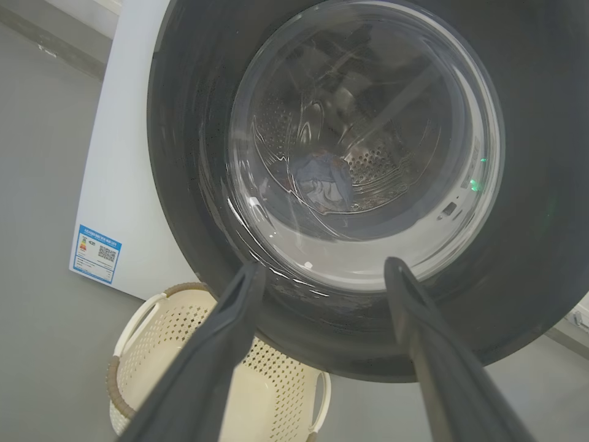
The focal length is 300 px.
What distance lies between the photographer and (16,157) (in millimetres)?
661

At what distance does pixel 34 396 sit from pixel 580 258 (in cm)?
63.3

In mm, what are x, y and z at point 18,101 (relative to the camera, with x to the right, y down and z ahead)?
(-668, -290, 768)

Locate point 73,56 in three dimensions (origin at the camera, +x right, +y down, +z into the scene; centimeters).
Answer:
(-66.4, -49.5, 94.1)

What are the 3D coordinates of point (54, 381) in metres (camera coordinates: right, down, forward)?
(-0.327, 0.219, 0.438)

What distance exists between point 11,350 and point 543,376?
1.57 metres

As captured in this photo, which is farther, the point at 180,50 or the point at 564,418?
the point at 564,418

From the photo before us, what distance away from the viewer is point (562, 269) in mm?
218

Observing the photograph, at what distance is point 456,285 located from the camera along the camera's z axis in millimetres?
278

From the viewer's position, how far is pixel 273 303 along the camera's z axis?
35.8cm

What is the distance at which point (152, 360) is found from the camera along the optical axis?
50.8 cm

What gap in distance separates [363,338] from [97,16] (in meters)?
1.27

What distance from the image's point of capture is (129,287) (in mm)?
549

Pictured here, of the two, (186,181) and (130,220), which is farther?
(130,220)

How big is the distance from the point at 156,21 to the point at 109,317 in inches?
18.12

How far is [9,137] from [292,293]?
0.74 m

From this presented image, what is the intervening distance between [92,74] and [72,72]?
0.05 m

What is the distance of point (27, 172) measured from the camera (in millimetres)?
652

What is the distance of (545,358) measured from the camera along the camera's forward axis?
1167 mm

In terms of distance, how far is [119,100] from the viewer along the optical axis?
1.223ft

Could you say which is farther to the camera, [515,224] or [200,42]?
[200,42]

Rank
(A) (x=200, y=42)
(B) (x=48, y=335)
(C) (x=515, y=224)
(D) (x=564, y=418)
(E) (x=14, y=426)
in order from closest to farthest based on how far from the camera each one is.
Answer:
(C) (x=515, y=224), (A) (x=200, y=42), (E) (x=14, y=426), (B) (x=48, y=335), (D) (x=564, y=418)

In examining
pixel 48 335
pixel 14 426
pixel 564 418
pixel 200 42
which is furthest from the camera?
pixel 564 418
